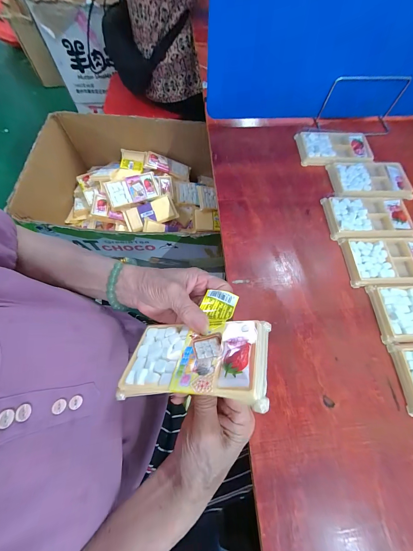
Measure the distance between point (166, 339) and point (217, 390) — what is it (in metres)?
0.082

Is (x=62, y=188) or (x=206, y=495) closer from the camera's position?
(x=206, y=495)

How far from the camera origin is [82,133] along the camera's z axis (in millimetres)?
678

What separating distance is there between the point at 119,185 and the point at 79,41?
0.705 metres

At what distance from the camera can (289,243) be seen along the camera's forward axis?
1.125ft

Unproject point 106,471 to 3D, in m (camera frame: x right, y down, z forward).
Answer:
(-0.094, 0.187, 0.218)

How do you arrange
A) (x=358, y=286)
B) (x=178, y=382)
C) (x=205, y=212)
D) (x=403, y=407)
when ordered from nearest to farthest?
(x=178, y=382) < (x=403, y=407) < (x=358, y=286) < (x=205, y=212)

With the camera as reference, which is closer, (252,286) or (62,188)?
(252,286)

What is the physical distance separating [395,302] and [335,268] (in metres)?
0.087

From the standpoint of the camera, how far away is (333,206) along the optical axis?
36.3cm

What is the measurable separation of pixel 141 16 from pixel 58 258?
78.2cm

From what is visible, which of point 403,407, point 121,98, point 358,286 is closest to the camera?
point 403,407

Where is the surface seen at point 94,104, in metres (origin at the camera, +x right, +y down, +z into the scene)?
(-0.502, -0.779, 1.068)

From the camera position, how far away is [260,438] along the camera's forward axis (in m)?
0.243

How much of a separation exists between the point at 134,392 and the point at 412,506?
0.305 m

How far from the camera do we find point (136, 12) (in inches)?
25.57

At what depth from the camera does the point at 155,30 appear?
0.645 metres

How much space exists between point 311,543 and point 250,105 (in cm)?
74.2

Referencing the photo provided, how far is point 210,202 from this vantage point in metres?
0.679

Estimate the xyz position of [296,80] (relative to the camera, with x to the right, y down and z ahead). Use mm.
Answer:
(190, -407, 474)

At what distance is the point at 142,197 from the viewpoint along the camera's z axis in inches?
24.86

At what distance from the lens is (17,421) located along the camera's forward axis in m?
0.185

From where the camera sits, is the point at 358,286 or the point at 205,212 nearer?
the point at 358,286
